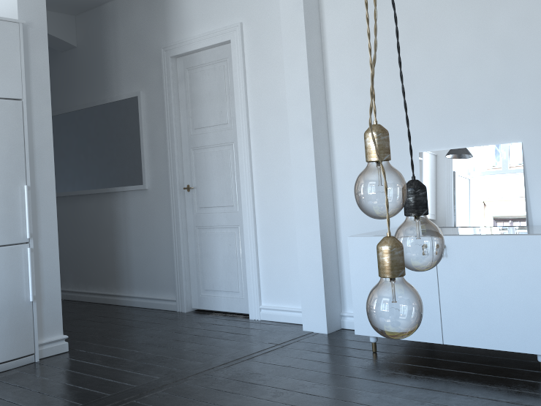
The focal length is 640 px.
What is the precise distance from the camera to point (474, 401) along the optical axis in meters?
3.10

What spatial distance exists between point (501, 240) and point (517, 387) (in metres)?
0.74

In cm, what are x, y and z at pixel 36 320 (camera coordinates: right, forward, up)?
(-161, 454, -80)

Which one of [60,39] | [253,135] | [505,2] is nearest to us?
[505,2]

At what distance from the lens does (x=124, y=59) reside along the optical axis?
21.0 feet

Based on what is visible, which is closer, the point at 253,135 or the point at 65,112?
the point at 253,135

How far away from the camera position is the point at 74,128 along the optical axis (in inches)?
276

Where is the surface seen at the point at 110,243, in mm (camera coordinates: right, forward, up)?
(-1653, 6726, -408)

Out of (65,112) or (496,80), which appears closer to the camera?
(496,80)

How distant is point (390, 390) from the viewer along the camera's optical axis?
132 inches

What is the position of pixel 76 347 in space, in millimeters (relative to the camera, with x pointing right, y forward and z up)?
(-1431, 4880, -1061)

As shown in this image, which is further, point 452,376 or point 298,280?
point 298,280

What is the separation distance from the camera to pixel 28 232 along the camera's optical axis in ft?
14.6

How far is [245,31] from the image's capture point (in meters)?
5.30

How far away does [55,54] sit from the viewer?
7229 millimetres

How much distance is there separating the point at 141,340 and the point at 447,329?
2.36m

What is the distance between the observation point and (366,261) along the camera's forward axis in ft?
13.1

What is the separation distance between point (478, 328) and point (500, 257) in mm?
419

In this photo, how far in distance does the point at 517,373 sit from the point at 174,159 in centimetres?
356

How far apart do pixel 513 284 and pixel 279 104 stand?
242 centimetres

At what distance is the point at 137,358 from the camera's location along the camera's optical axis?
14.5 ft

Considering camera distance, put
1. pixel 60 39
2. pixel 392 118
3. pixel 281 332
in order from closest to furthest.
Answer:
pixel 392 118 → pixel 281 332 → pixel 60 39

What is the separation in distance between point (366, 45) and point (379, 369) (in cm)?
222
